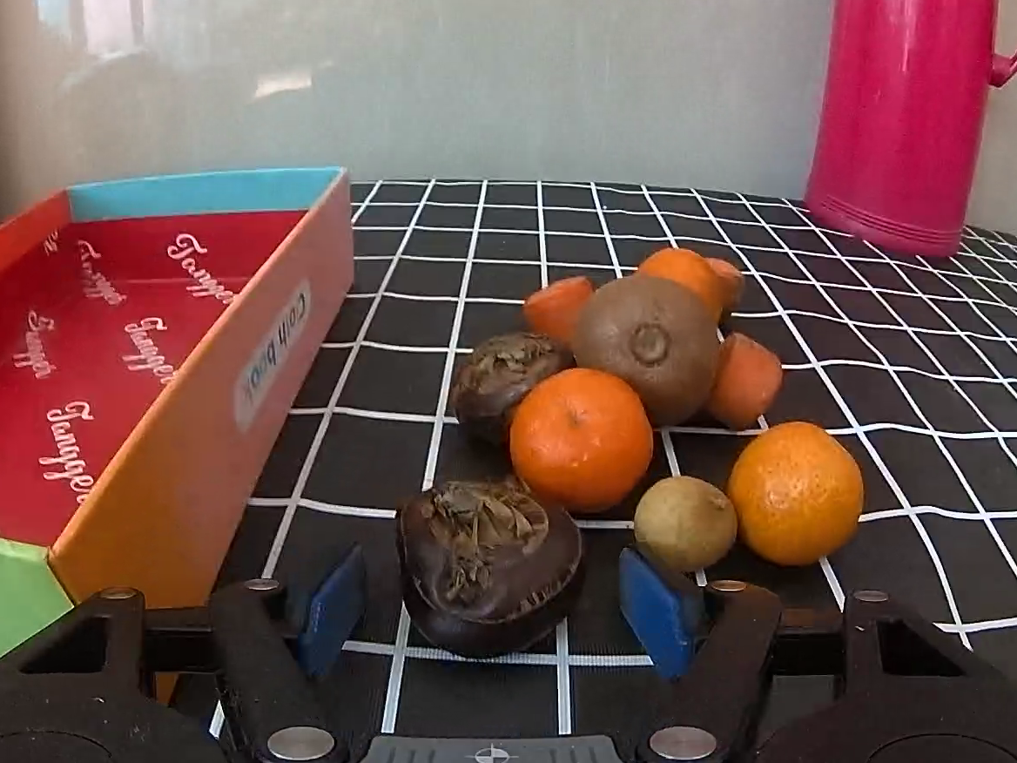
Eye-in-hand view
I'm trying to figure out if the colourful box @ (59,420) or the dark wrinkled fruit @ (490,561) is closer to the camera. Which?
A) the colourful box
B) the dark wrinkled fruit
B) the dark wrinkled fruit
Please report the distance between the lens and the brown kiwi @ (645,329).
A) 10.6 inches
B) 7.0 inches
B) 7.0 inches
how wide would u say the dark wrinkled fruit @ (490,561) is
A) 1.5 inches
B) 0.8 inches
A) 1.5 inches
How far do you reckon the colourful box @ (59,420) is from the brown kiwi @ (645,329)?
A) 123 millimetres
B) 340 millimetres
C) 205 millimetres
C) 205 millimetres
